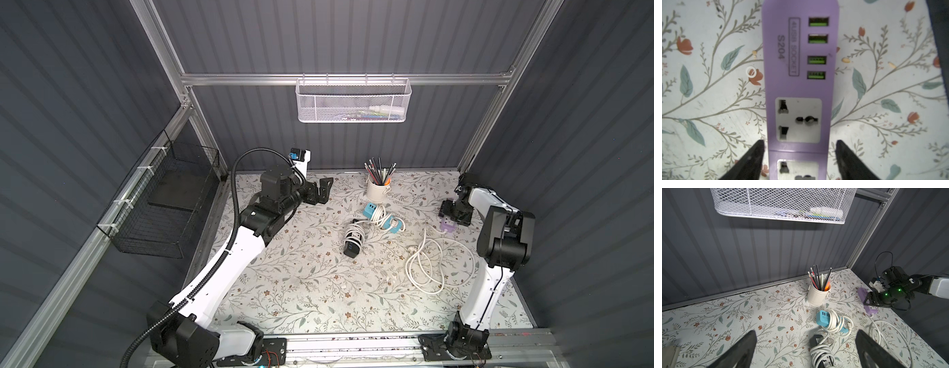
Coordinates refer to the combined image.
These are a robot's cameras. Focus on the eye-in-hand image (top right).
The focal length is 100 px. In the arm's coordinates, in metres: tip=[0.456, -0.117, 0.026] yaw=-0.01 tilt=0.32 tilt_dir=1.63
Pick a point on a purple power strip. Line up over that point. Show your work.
Purple power strip: pixel (798, 70)
Spot straight below the gripper: (801, 145)
Offset right in the image ≈ -0.002 m
Offset up in the image ≈ 0.065 m
Image right, in the arm's axes = (cos(yaw), sin(yaw)) = (cos(-0.01), sin(-0.01)) = (1.000, -0.010)
Image up, in the arm's axes = (-sin(yaw), cos(yaw)) = (0.010, 1.000)
Move = offset right · image right + offset up · image up = -0.002 · (1.000, -0.010) + 0.065 · (0.010, 1.000) = (-0.001, 0.065) m
New position = tip + move = (0.456, -0.117) + (-0.001, 0.065) = (0.455, -0.052) m
Length of the move = √((-0.001)² + 0.065²) = 0.065 m
Lined up before moving (within 0.02 m)? 0.065 ≥ 0.02, so no
